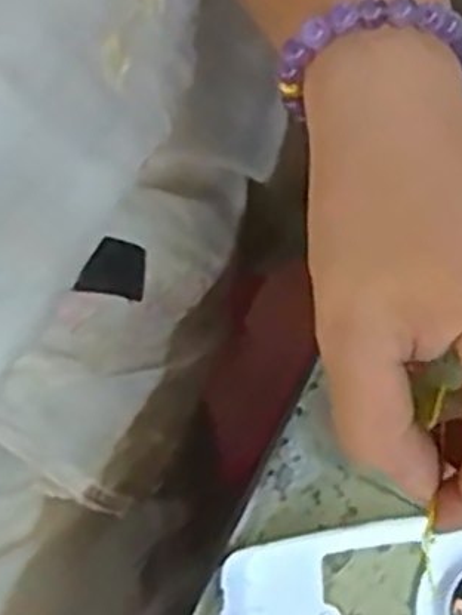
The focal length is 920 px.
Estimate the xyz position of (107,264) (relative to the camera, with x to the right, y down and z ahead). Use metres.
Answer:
(-0.046, -0.016, 0.354)

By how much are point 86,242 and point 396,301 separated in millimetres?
134

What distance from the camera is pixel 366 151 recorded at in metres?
0.232

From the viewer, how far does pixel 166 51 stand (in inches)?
13.09

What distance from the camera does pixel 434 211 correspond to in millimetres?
218

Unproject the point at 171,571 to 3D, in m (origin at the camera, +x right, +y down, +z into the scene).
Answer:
(-0.028, 0.131, 0.470)

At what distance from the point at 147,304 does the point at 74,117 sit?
106mm

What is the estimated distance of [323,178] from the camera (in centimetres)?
24.1

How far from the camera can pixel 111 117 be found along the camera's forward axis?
0.303m

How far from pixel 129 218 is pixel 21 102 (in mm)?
88

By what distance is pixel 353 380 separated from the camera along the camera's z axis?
0.231 m

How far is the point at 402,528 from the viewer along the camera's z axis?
0.290 metres

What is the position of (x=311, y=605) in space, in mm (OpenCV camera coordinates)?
(26, 93, 291)

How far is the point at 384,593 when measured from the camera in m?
0.295

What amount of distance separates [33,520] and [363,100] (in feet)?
0.895

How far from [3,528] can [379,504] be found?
0.640ft

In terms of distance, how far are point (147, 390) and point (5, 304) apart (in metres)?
0.095

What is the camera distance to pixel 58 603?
427mm
